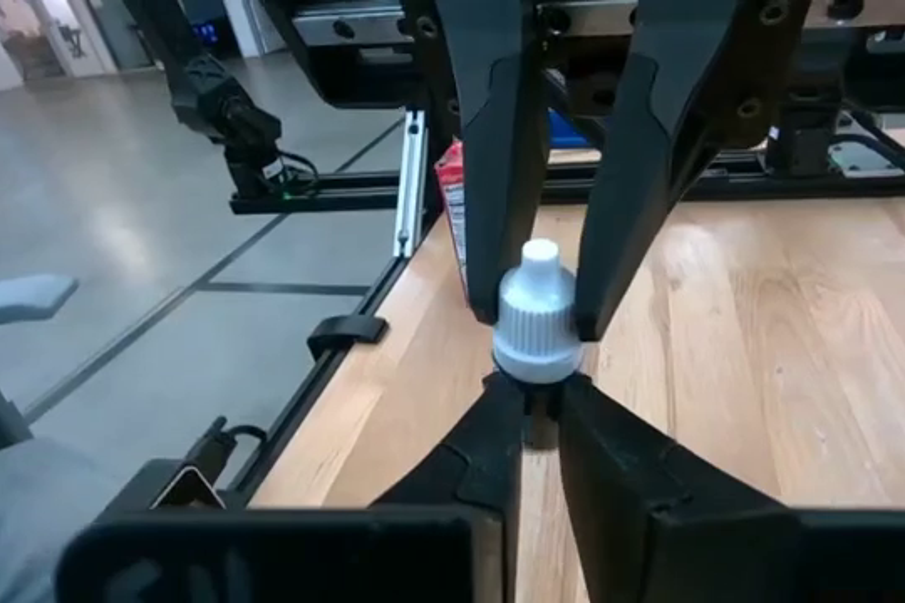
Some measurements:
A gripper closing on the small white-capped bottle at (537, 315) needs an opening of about 1.3 centimeters.
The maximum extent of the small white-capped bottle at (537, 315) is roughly 2.6 centimeters.
